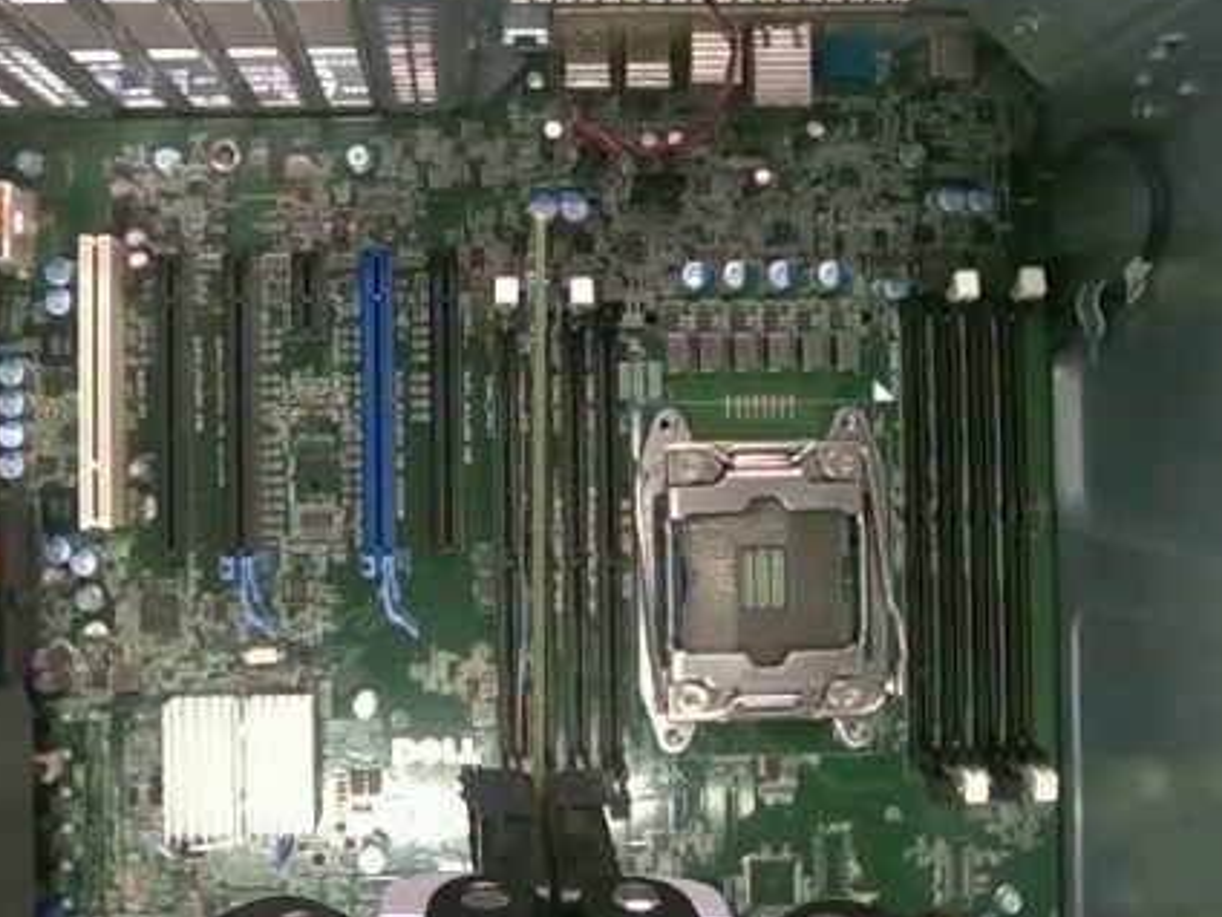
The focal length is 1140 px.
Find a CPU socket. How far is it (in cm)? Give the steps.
Location: (768, 609)
Endpoints: (765, 442), (774, 716)
Size in the image = sqrt((774 - 765)**2 + (716 - 442)**2) = 274 px
Real size ~ 8.3 cm
Distance from the camera = focal length * real size / size in the image = 1140 * 8.3 / 274 = 34.5 cm
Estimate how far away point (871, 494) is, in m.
0.35
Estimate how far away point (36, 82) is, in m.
0.31
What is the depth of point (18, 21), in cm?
26.6
